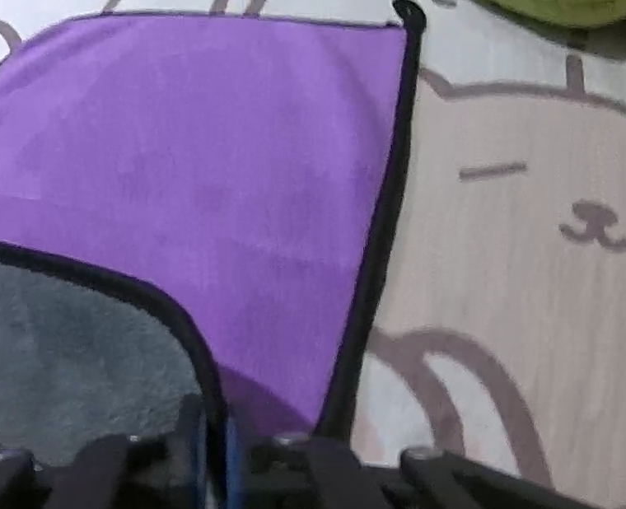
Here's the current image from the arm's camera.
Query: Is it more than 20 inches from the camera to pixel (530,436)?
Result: No
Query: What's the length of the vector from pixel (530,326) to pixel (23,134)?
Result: About 11.3 inches apart.
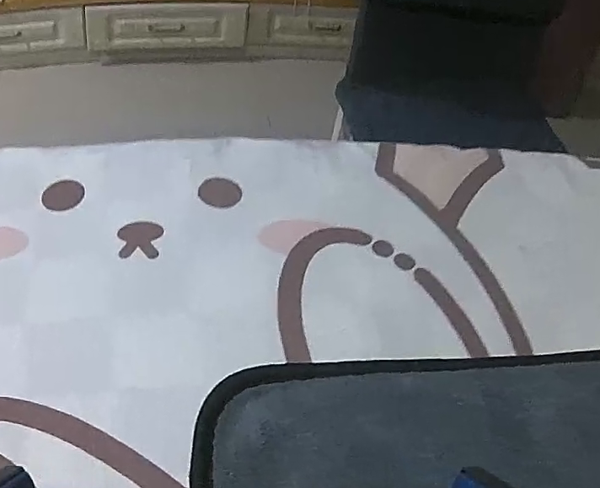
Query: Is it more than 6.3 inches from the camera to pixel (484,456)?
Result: Yes
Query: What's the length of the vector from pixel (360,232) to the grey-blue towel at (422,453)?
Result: About 5.3 inches apart.
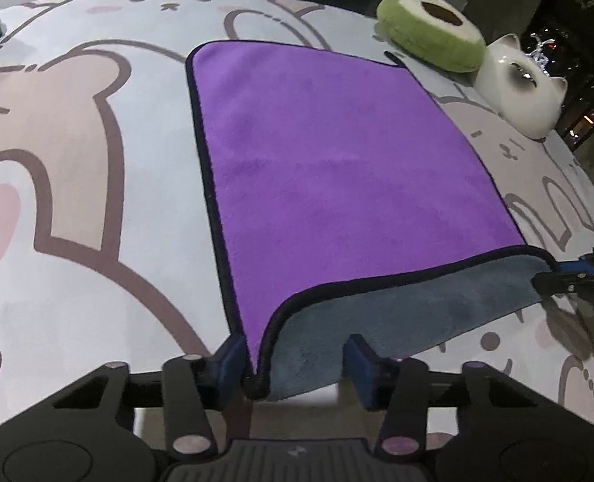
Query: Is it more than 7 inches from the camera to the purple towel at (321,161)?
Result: Yes
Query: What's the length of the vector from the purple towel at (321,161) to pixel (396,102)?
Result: About 6.1 inches apart.
